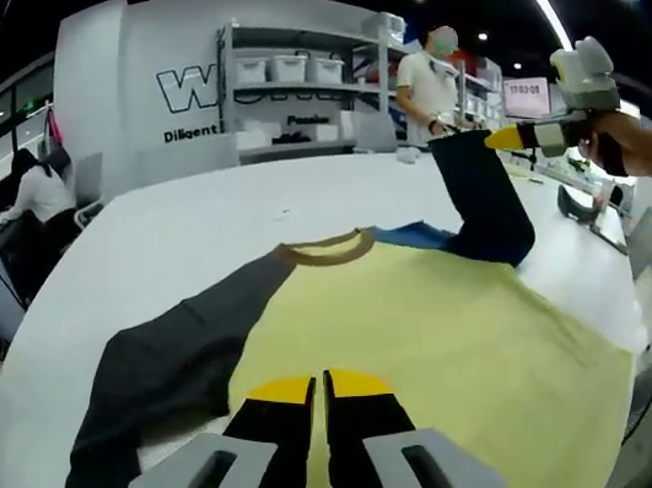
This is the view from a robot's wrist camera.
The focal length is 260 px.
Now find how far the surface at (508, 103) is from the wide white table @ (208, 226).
101.5 in
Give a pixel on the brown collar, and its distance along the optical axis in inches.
(324, 250), 12.9 in
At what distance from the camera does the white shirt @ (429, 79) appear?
49.1 in
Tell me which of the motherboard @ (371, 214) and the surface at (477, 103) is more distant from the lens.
motherboard not visible
